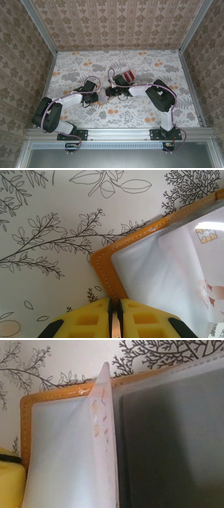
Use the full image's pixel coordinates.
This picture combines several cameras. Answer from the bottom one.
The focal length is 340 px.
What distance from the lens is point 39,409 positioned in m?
0.161

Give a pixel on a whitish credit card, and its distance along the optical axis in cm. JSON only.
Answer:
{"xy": [105, 455], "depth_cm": 12.3}

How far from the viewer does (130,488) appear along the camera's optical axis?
12.0 cm

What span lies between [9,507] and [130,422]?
71 millimetres

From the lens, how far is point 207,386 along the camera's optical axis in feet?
0.320

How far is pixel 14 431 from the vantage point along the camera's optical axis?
0.179 metres

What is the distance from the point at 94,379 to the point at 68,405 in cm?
1.7

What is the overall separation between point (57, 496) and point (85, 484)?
1.8 centimetres

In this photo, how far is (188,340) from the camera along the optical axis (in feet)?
0.365

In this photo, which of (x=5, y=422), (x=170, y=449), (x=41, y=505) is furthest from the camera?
(x=5, y=422)

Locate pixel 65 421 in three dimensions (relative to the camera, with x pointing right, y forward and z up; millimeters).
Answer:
(-20, 146, 1)

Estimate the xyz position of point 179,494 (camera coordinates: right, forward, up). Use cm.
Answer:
(2.1, 10.4, -2.2)

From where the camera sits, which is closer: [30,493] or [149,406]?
[149,406]

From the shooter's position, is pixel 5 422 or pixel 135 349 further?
pixel 5 422

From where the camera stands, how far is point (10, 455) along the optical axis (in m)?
0.165

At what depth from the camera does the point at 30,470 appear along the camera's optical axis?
0.160 m

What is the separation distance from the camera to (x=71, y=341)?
0.150 metres

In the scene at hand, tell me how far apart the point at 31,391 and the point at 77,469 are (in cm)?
5.4
